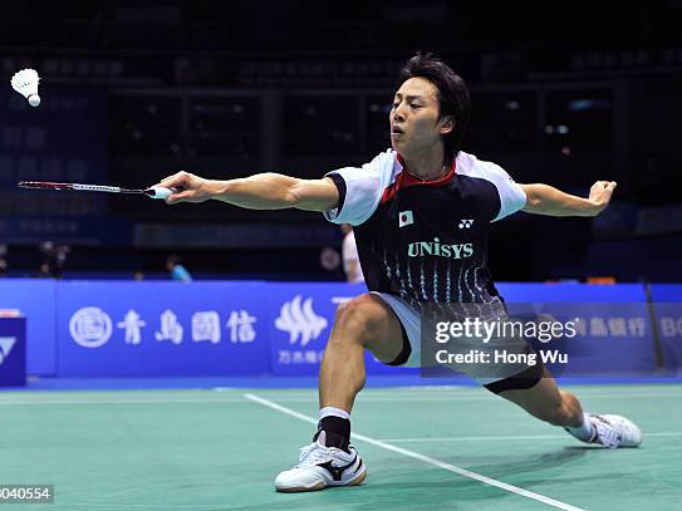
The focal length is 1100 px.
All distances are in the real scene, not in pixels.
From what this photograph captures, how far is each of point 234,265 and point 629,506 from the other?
25.5m

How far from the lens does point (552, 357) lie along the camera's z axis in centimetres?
754

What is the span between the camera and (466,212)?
4.48 meters

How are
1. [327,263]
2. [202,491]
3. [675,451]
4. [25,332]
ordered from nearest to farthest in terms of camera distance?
[202,491] → [675,451] → [25,332] → [327,263]

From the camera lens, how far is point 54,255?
19.0 meters

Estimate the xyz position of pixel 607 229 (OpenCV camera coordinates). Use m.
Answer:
(6.50, -0.64, 26.73)

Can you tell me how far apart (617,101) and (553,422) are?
24325 mm

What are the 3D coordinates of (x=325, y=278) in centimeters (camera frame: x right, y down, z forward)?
(-38, 57, 2776)

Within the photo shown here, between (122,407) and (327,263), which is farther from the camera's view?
(327,263)

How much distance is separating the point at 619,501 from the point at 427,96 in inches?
68.9

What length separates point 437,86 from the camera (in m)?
4.48

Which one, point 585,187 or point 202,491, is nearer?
point 202,491

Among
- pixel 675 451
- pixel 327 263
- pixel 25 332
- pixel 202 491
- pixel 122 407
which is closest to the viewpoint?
pixel 202 491

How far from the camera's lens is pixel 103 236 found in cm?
2581

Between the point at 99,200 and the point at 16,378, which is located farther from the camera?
the point at 99,200

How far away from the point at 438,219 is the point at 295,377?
23.8ft

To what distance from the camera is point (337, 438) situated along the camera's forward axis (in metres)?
4.12

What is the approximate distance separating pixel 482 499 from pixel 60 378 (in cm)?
778

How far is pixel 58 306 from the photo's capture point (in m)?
11.0

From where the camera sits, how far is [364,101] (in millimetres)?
28683

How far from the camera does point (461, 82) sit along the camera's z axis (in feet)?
15.0

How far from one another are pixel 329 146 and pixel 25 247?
26.3ft

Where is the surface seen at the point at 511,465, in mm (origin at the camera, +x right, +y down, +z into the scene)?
(750, 921, 4813)
